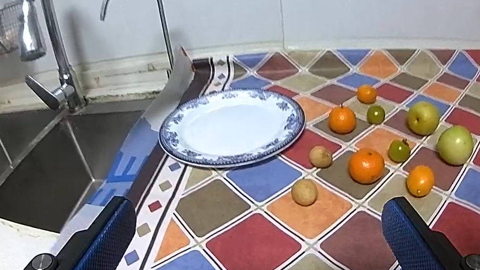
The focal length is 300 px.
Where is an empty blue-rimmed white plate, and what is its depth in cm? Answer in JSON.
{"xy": [184, 144], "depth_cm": 41.7}
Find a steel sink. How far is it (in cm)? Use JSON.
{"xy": [9, 164], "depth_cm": 44.3}
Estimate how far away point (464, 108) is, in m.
0.442
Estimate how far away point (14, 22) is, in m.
0.606
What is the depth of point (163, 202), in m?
0.325
